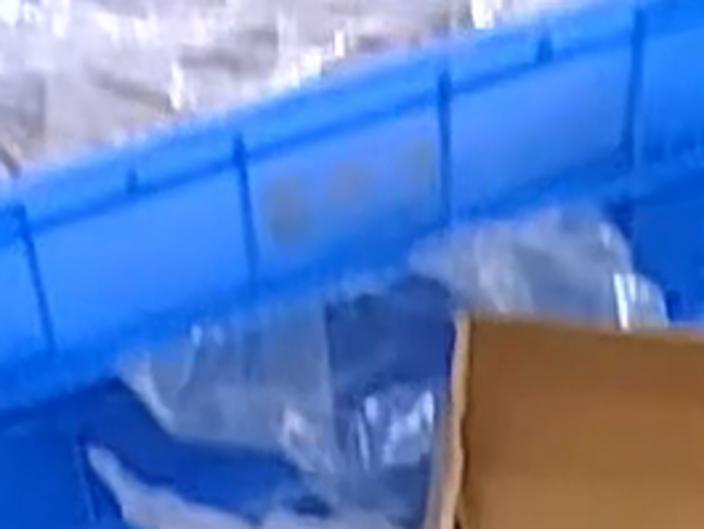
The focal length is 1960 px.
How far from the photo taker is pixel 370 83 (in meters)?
0.819

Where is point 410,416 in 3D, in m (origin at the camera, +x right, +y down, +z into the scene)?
(0.026, 0.067, 0.877)

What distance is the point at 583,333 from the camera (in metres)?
0.819

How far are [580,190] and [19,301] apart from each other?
10.21 inches

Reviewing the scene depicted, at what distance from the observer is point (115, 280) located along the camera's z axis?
81.9 centimetres

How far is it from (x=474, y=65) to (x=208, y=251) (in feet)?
0.452

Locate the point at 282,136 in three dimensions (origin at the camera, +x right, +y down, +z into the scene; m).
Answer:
(-0.029, -0.053, 0.813)

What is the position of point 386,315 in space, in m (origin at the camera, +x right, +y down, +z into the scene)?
(0.015, 0.022, 0.869)

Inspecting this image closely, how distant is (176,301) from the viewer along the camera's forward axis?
834 mm

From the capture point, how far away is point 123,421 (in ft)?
2.768

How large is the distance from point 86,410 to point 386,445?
136 mm

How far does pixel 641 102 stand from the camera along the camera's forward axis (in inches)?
34.39

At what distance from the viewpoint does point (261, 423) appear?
83.2 centimetres

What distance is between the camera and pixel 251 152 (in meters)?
0.807

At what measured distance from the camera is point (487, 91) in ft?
2.762
